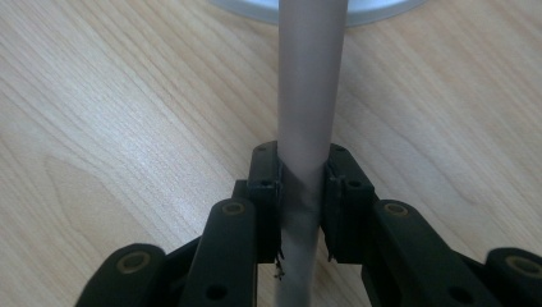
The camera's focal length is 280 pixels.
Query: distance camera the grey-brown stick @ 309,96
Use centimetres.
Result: Maybe 7.0 centimetres.
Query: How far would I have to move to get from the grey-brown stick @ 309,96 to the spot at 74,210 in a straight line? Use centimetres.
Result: Looks like 11.7 centimetres.
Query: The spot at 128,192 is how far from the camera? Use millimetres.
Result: I'd say 124 millimetres.
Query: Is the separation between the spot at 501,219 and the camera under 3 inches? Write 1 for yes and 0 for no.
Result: 0
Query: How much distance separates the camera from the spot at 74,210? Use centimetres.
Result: It's roughly 12.2 centimetres from the lens.
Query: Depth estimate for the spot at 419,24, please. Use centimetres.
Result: I'd estimate 12.9 centimetres.
